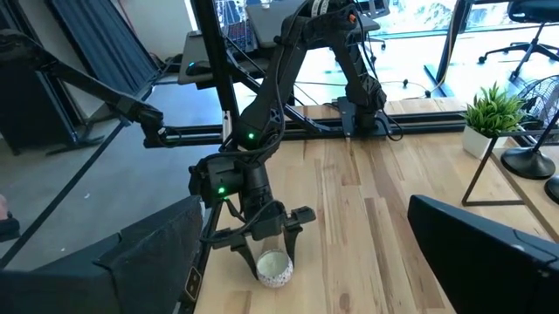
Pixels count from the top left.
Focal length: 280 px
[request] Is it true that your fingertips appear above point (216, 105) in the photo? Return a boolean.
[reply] False
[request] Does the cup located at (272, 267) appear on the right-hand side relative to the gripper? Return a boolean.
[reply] False
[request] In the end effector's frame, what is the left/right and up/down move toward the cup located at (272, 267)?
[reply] Left by 3.2 centimeters, down by 29.7 centimeters
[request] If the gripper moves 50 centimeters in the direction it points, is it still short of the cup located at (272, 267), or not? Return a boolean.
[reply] False
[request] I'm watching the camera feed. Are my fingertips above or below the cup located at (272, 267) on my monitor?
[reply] Above
